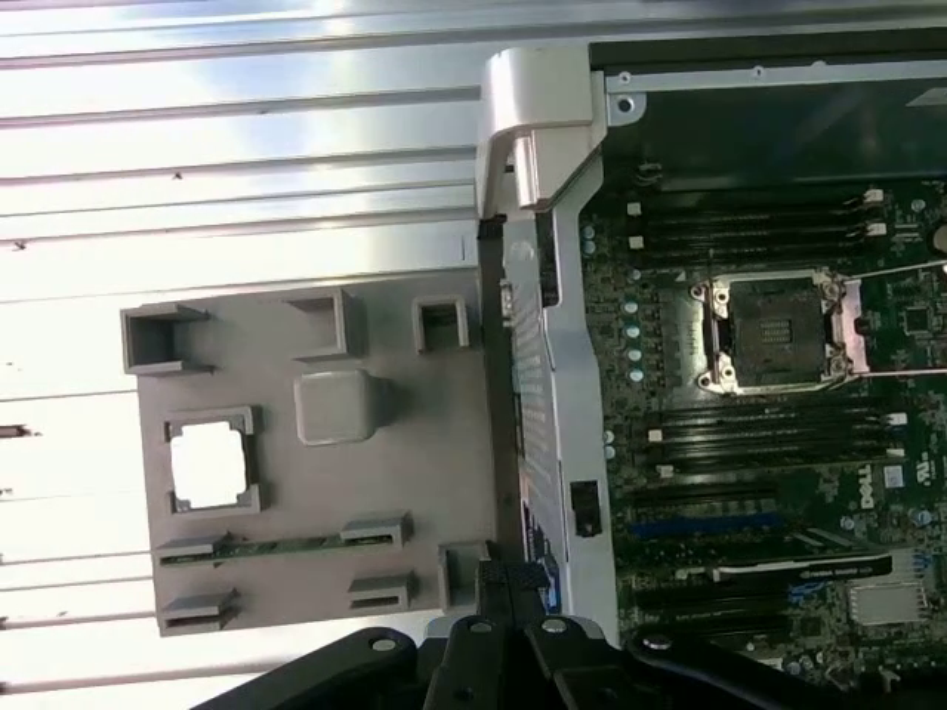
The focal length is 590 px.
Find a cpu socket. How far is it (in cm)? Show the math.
Pixel: (780, 333)
Edge pixels: (703, 337), (854, 327)
Apparent size = √((854 − 703)² + (337 − 327)²) = 151 px
True size ≈ 9.1 cm
Depth = focal length × true size ÷ apparent size = 590 × 9.1 ÷ 151 = 35.6 cm
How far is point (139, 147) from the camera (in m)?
0.38
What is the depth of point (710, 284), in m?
0.36
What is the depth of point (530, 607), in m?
0.13
